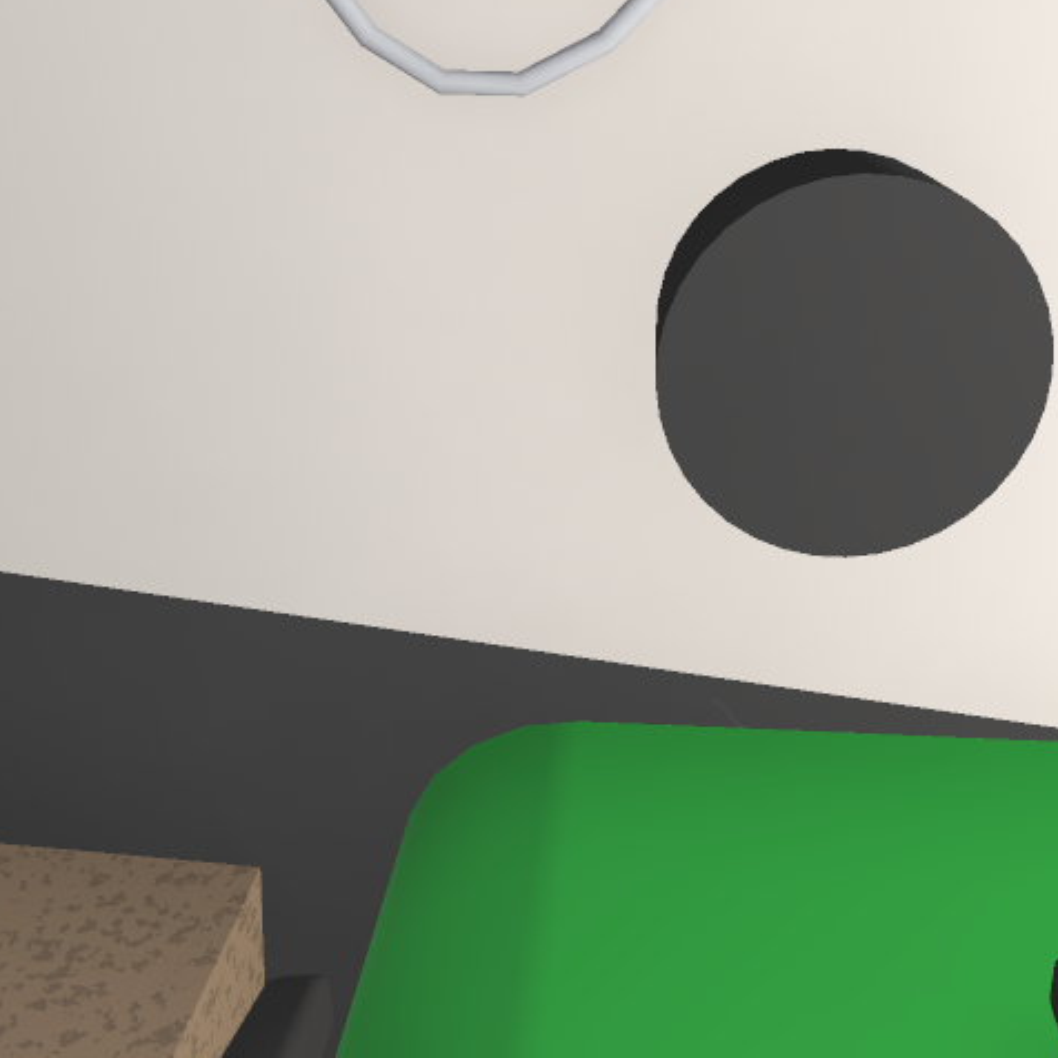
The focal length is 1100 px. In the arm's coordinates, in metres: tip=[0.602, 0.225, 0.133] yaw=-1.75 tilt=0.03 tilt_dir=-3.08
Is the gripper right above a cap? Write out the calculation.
Cap: at (847, 354)
Where the gripper would land: (680, 704)
Offset right in the picture ≈ 0.023 m
Offset up in the picture ≈ 0.074 m
Picture right, in the arm's axes = (cos(yaw), sin(yaw)) = (cos(-1.75), sin(-1.75)) = (-0.178, -0.984)
Picture up, in the arm's axes = (-sin(yaw), cos(yaw)) = (0.984, -0.178)
Move = offset right × picture right + offset up × picture up = 0.023 × (-0.178, -0.984) + 0.074 × (0.984, -0.178) = (0.069, -0.036) m
Target = tip + move = (0.602, 0.225) + (0.069, -0.036) = (0.671, 0.189) m
Length of the move = √(0.069² + (-0.036)²) = 0.078 m
Lined up (within 0.02 m)? 0.078 ≥ 0.02, so no
